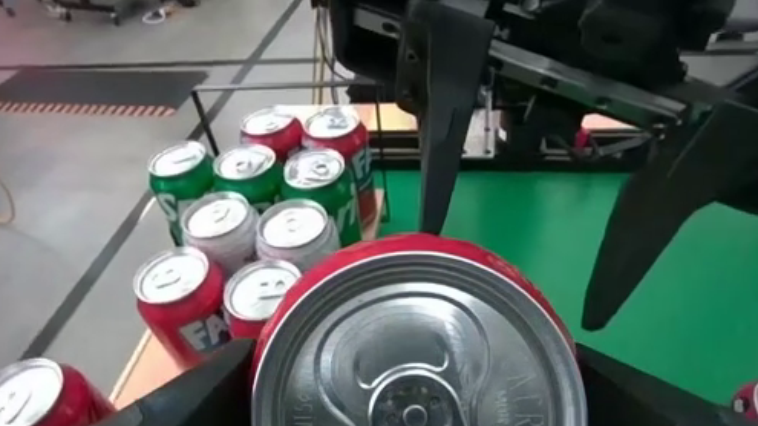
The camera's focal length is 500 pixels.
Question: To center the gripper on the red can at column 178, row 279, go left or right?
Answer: left

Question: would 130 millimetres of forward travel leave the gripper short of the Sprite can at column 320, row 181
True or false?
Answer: true

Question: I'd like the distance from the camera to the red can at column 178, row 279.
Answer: approximately 351 millimetres

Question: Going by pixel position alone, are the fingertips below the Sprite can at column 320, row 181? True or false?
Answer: true

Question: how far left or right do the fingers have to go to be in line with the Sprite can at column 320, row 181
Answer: left by 47 millimetres

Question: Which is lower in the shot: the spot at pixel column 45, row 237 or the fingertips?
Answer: the fingertips

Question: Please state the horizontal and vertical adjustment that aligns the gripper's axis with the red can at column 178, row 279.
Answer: left by 143 millimetres, down by 67 millimetres

